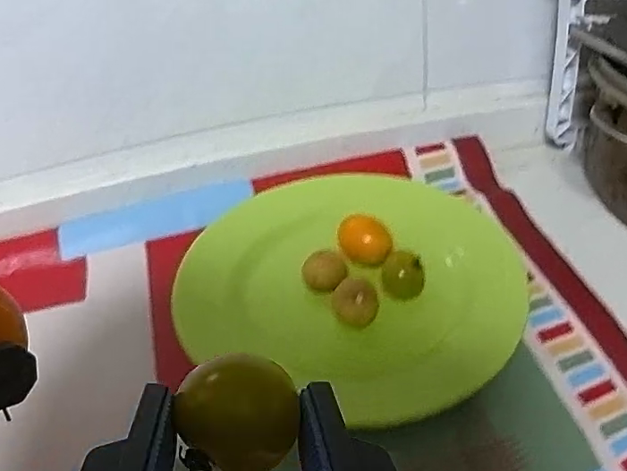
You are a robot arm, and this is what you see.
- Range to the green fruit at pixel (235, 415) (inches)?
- 4.2 inches
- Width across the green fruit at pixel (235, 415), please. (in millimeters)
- 26 millimeters
